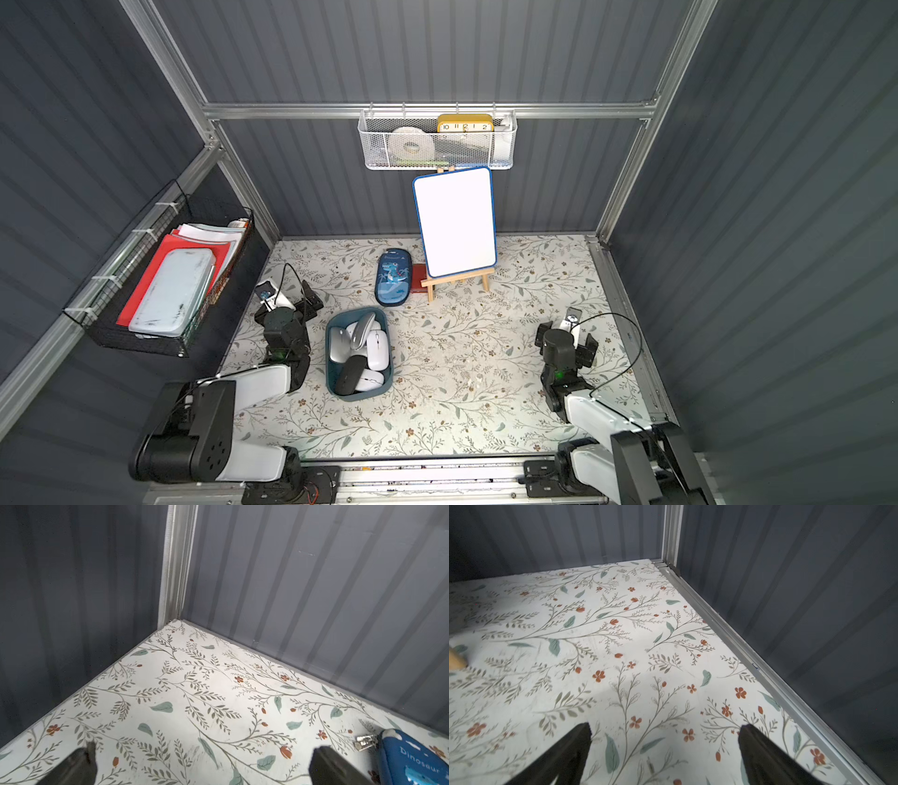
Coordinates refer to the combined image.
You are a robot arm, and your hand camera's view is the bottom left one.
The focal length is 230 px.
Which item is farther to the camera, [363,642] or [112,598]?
[363,642]

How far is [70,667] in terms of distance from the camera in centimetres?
32.9

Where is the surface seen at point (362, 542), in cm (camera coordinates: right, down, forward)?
(21.4, -15.2, 37.3)

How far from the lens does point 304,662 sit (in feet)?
1.641

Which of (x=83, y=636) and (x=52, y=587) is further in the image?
(x=83, y=636)

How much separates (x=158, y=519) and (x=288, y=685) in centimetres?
38.4

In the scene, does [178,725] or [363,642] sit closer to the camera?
[178,725]

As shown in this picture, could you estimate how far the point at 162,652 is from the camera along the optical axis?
412 mm

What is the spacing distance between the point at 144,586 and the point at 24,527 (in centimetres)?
24.4

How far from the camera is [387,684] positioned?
0.463 meters

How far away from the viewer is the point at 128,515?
34.1 centimetres

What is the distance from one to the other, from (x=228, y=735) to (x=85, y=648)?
0.255 m

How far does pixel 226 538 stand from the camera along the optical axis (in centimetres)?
44.0

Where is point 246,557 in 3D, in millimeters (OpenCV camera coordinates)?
(41, -160, 443)

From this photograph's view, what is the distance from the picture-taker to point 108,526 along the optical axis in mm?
311

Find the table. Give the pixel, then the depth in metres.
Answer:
[191,694], 0.354 metres

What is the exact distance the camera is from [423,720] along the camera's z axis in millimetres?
469

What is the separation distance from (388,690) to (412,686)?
0.114 ft
